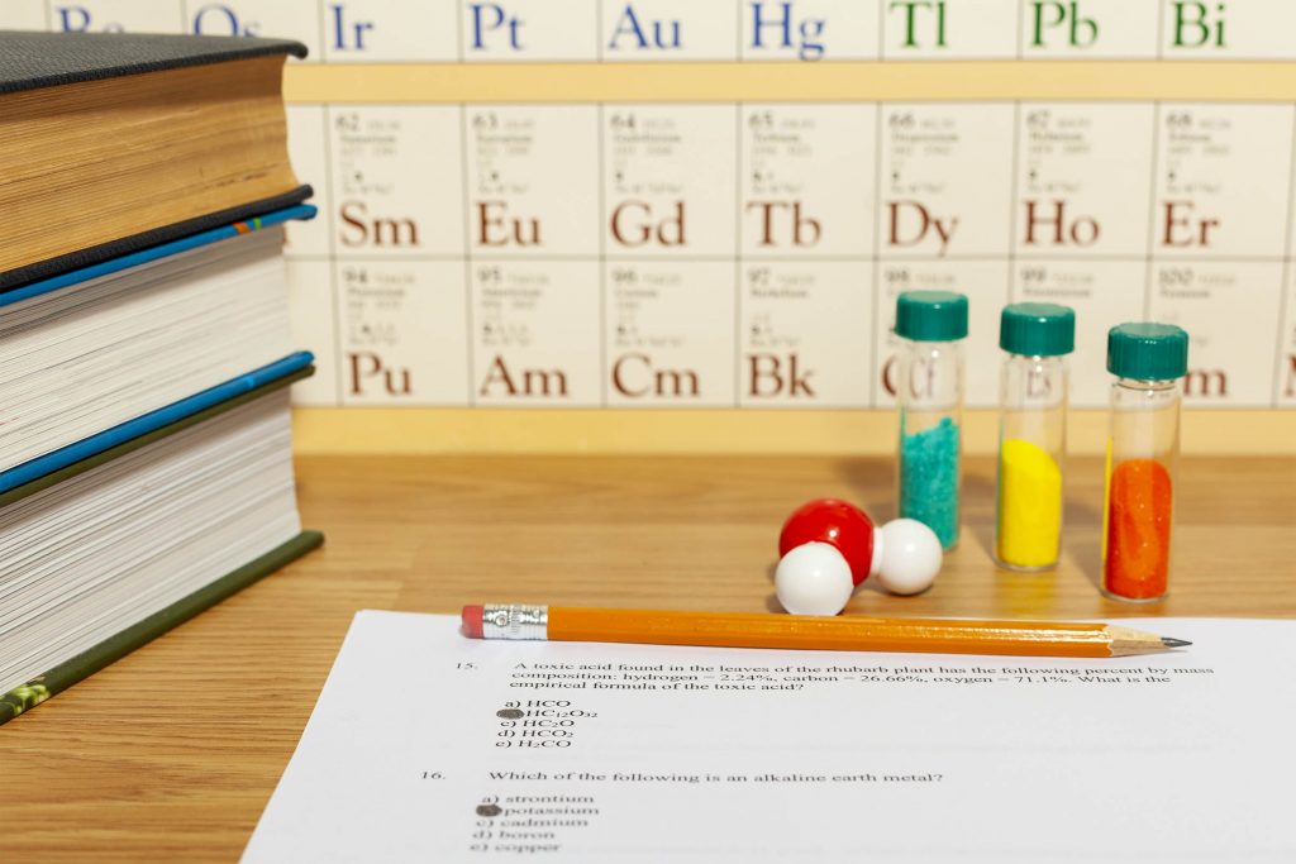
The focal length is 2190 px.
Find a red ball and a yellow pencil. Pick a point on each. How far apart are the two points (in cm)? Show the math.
Red ball: pixel (832, 531), depth ≈ 57.5 cm
Yellow pencil: pixel (814, 630), depth ≈ 53.6 cm
Offset in the image plane ≈ 2.4 cm
Depth offset = 57.5 - 53.6 = 3.9 cm
Distance = √(offset in the image plane² + depth offset²) = √(2.4² + 3.9²) = 4.6 cm
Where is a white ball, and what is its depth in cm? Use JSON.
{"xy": [813, 581], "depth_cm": 55.1}
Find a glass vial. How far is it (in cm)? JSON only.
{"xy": [1140, 457], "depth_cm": 58.4}
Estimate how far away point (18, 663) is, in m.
0.52
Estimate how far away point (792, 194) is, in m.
0.68
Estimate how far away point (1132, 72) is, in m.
0.67
